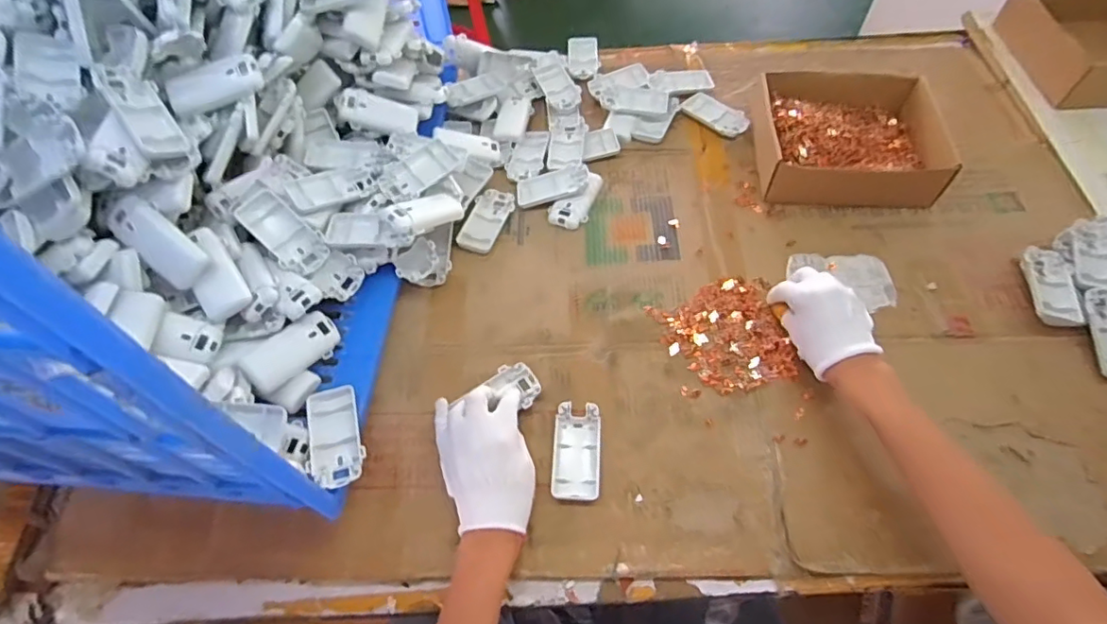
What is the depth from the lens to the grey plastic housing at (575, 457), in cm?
56.6
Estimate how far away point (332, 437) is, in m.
0.534
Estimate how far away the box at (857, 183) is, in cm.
74.1
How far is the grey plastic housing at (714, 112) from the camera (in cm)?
79.9
